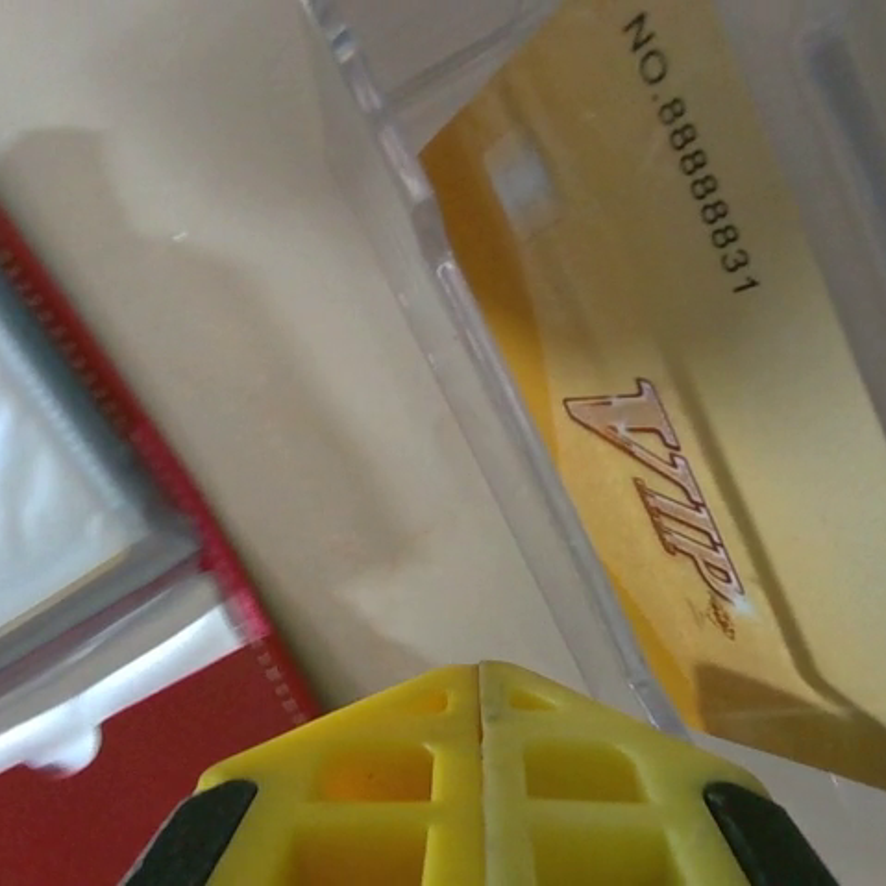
Compared with the jaws, the red cover at <32, 829> is off to the left.
The remaining forward travel before the fingers are even with the red cover at <32, 829> is 24 mm.
For the jaws to point directly at the red cover at <32, 829>, the camera frame direction is down.
